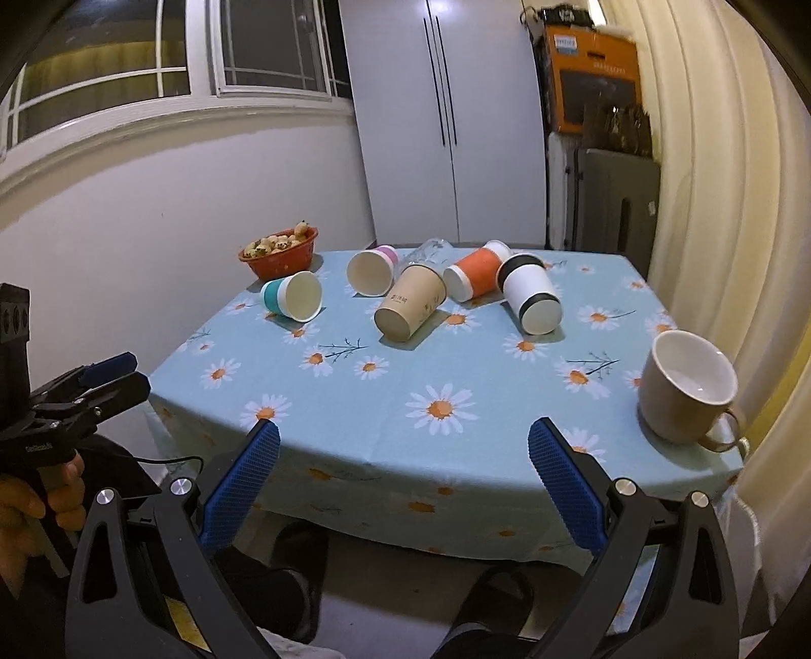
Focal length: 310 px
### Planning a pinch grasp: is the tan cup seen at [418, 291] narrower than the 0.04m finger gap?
no

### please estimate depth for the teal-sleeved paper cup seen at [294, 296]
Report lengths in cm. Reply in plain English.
Relative to the camera, the teal-sleeved paper cup seen at [294, 296] sits at a depth of 43.1cm.

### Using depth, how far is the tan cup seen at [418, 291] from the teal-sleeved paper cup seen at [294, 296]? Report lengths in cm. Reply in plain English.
The direct distance between the tan cup seen at [418, 291] and the teal-sleeved paper cup seen at [294, 296] works out to 18.5cm.

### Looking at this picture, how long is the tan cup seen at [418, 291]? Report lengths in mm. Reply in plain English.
Physically, the tan cup seen at [418, 291] is about 103mm in length.

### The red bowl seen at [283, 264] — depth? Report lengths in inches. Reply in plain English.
From where the picture was taken, the red bowl seen at [283, 264] is about 23.0in away.

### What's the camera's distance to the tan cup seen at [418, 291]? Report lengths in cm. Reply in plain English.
The estimated depth of the tan cup seen at [418, 291] from the camera is 37.3cm.

